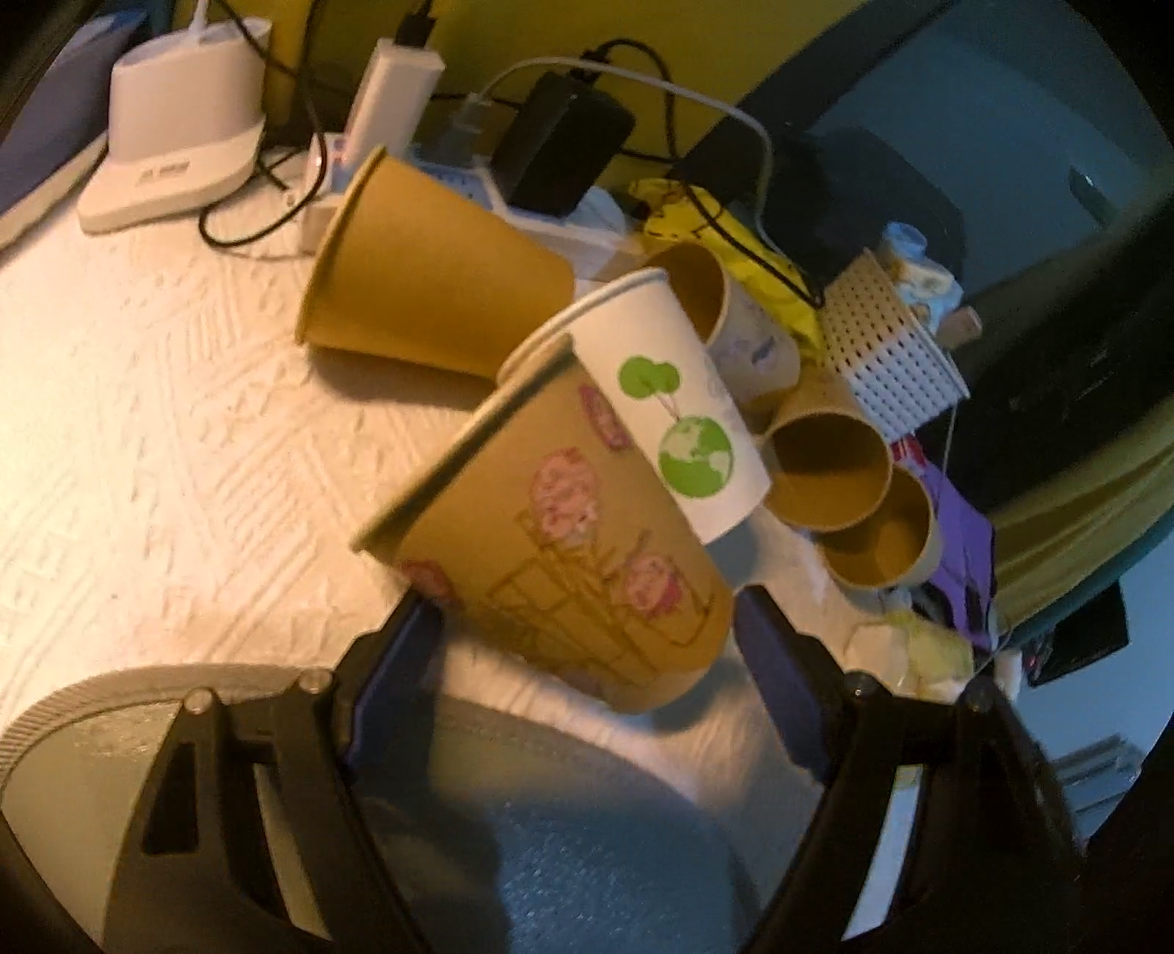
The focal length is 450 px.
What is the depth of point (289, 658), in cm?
9.1
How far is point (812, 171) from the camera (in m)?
0.280
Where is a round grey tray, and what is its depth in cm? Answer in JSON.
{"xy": [514, 845], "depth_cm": 9.3}
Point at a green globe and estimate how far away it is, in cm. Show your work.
Location: (697, 459)
Edges: (695, 417), (695, 497)
Apparent size = 497 - 417 = 80 px
Physical size ≈ 2.3 cm
Distance = focal length × physical size / apparent size = 450 × 2.3 / 80 = 12.9 cm
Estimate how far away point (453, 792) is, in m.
0.093
